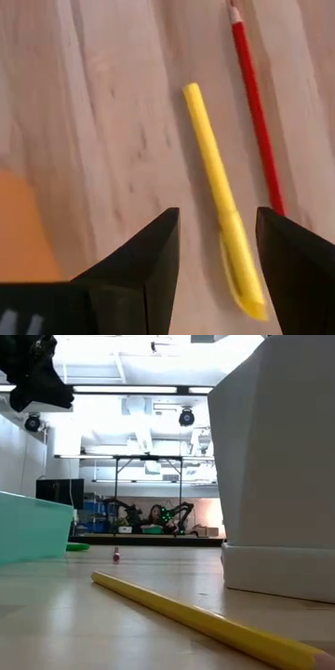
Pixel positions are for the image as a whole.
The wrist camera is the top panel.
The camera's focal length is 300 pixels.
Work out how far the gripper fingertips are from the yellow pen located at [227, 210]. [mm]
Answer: 61 mm
